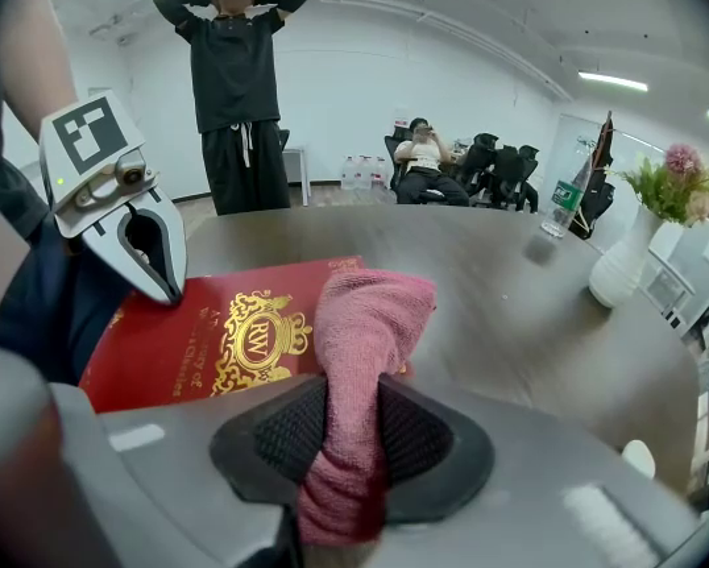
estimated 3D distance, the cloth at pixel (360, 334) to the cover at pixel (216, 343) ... 11.0 centimetres
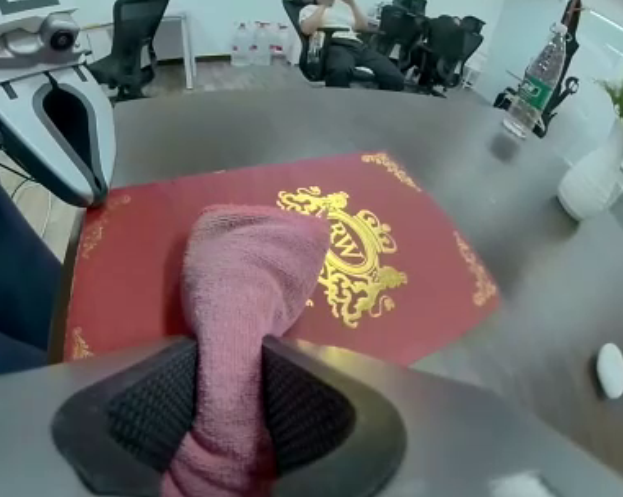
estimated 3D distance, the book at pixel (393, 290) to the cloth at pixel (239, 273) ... 9.5 centimetres
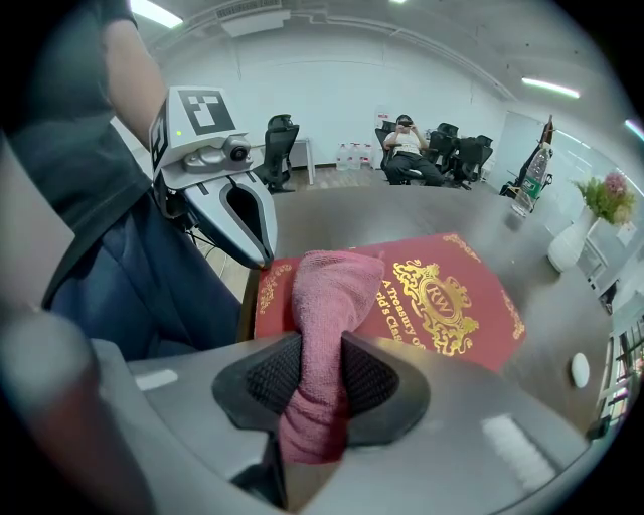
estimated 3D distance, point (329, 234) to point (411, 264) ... 14.8 centimetres
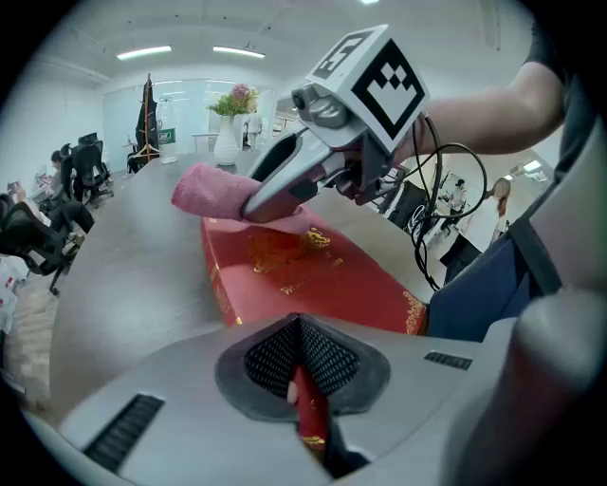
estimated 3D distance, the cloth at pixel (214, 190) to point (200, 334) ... 13.8 centimetres
